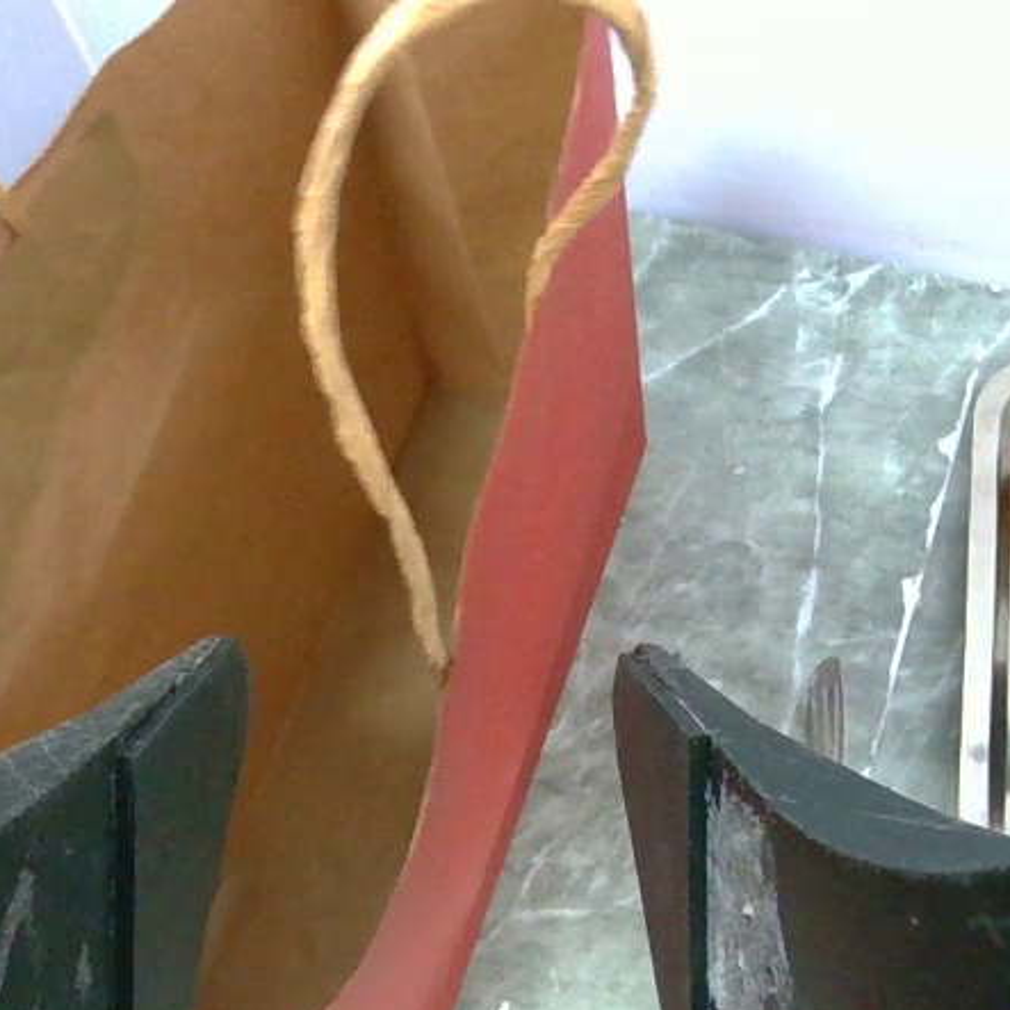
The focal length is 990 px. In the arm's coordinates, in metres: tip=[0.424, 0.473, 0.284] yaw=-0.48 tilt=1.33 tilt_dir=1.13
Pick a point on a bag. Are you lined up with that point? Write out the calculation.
Bag: at (110, 495)
Going straight down, the gripper lands at: (571, 890)
Error right in the picture ≈ -0.101 m
Error up in the picture ≈ 0.076 m
Picture right, in the arm's axes = (cos(yaw), sin(yaw)) = (cos(-0.48), sin(-0.48)) = (0.887, -0.462)
Picture up, in the arm's axes = (-sin(yaw), cos(yaw)) = (0.462, 0.887)
Move = error right * picture right + error up * picture up = -0.101 * (0.887, -0.462) + 0.076 * (0.462, 0.887) = (-0.054, 0.114) m
Goal = tip + move = (0.424, 0.473) + (-0.054, 0.114) = (0.370, 0.587) m
Distance to move = sqrt((-0.054)^2 + 0.114^2) = 0.126 m
Lined up (within 0.02 m)? 0.126 >= 0.02, so no
